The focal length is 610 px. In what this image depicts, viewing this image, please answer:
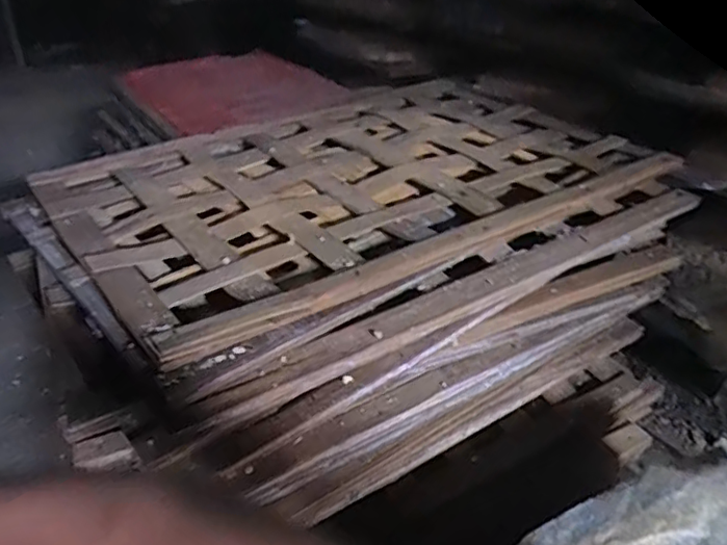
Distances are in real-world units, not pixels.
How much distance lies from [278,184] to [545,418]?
0.371 metres

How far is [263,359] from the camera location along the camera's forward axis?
388 millimetres

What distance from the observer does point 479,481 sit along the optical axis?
23.97 inches

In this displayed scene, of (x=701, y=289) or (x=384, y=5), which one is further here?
(x=384, y=5)

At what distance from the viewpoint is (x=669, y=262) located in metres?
0.623

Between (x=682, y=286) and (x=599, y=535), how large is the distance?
434 millimetres

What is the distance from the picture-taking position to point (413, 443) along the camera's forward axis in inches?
21.41

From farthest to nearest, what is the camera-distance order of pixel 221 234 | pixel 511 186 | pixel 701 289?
pixel 701 289, pixel 511 186, pixel 221 234

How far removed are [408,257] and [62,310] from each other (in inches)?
10.65

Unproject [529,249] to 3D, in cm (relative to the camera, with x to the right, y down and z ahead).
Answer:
(13.9, -2.0, 51.0)

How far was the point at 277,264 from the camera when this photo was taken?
45.5 centimetres

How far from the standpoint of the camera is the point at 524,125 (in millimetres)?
687

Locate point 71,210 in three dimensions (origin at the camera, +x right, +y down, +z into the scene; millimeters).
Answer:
(-255, -54, 531)

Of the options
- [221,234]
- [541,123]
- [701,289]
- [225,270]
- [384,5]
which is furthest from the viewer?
[384,5]

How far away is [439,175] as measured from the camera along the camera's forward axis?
0.570 meters

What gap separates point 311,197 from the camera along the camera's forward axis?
0.540 m

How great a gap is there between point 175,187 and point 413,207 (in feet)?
0.741

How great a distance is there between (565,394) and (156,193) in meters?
0.487

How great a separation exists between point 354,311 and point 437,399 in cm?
15.7

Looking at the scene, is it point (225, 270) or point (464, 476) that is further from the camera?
point (464, 476)

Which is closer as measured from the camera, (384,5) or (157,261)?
(157,261)

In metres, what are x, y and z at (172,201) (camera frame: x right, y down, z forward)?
(-0.170, -0.063, 0.540)

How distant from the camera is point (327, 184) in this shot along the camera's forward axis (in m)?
0.564
